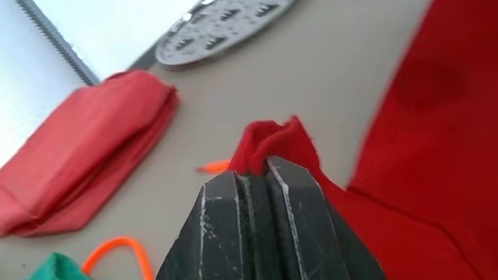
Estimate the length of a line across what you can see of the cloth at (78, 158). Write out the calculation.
Actual size ≈ 21.1 cm
Endpoints: (9, 234), (153, 76)
Size in the image = √((153 - 9)² + (234 - 76)²) = 214 px
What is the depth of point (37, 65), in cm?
64.3
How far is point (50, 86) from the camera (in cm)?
65.6
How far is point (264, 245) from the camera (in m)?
0.067
